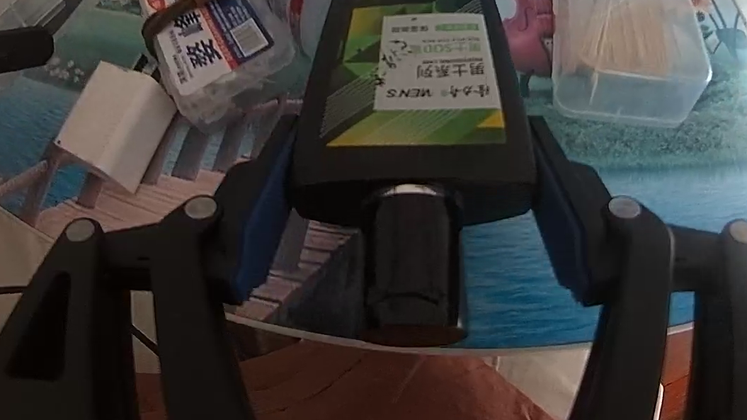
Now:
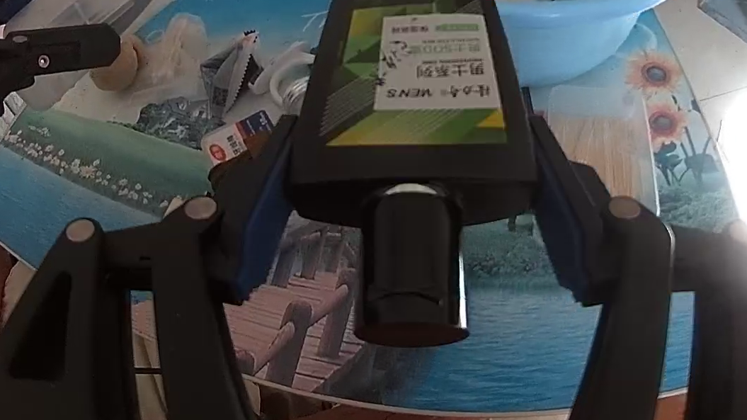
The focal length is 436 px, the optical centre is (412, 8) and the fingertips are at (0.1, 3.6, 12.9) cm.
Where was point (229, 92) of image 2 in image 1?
out of view
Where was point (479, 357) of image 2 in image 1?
[490, 268]
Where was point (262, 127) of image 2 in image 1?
out of view
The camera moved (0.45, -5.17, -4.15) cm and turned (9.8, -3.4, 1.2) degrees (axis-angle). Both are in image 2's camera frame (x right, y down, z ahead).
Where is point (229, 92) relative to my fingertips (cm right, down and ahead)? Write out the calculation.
Match in image 1: out of view, so can't triangulate
Depth ≈ 27.9 cm
Right of the camera ≈ -12.6 cm
Down from the camera ≈ 5.8 cm
Offset = (right, down, depth) − fingertips = (-12.6, 5.8, 27.9) − (0.1, 3.6, 12.9) = (-12.7, 2.2, 15.0) cm
Between the fingers? no
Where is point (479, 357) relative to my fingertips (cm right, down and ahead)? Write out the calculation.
Match in image 1: (490, 268)
Lens distortion: too large to triangulate
Depth ≈ 14.4 cm
Right of the camera ≈ 3.0 cm
Down from the camera ≈ 15.3 cm
Offset = (right, down, depth) − fingertips = (3.0, 15.3, 14.4) − (0.1, 3.6, 12.9) = (2.9, 11.7, 1.5) cm
Between the fingers? no
